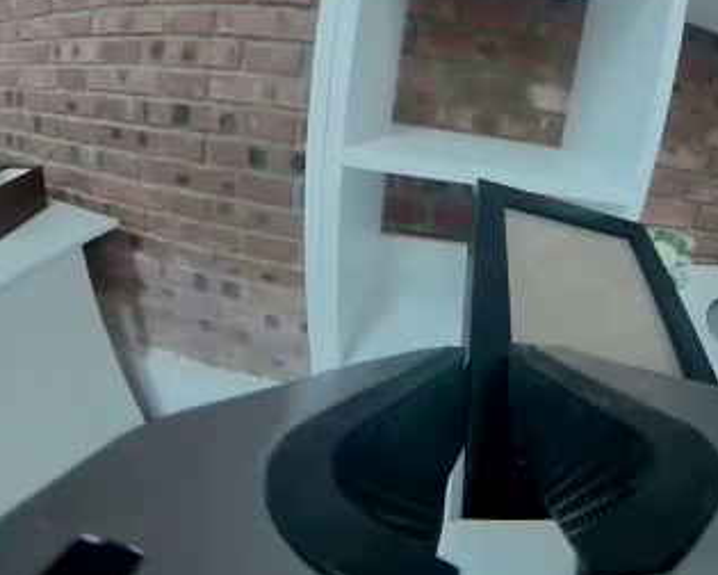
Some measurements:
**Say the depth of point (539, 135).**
18.3 in.

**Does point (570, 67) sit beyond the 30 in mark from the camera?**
No.

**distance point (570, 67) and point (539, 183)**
13.8 in.

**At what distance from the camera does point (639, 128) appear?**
7.9 in.

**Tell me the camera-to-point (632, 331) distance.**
4.6 in.

